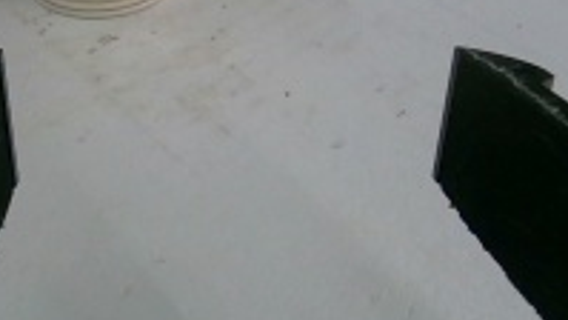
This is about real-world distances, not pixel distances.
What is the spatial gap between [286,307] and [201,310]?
0.026 meters

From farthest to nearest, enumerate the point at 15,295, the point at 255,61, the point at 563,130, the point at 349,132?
the point at 255,61, the point at 349,132, the point at 15,295, the point at 563,130

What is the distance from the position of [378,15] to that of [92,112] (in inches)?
5.52

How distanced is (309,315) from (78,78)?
132 mm

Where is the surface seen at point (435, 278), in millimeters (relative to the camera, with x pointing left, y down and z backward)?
(-45, 36, -205)

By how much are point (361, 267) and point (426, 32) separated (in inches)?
5.15

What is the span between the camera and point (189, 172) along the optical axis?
0.219 m

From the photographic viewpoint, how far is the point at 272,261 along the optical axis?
0.657 ft

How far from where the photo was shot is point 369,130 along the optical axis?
0.244 metres

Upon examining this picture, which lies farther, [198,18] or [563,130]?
[198,18]

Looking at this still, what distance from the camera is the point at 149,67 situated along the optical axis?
0.835 feet

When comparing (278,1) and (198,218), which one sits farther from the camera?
(278,1)

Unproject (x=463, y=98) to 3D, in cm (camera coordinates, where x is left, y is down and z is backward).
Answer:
(-2.9, -1.0, -11.0)

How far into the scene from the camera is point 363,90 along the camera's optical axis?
0.849 feet

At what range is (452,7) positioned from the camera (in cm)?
30.4

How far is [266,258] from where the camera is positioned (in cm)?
20.1

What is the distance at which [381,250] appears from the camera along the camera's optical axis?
0.209 m

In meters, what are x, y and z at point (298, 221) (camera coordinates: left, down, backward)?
(-0.004, 0.020, -0.212)

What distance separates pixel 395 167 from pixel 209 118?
2.77 inches

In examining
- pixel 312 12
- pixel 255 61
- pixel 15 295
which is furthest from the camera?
pixel 312 12

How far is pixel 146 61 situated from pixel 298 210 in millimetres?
94

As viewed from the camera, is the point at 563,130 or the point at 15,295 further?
the point at 15,295

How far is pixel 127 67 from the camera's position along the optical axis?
0.830 ft
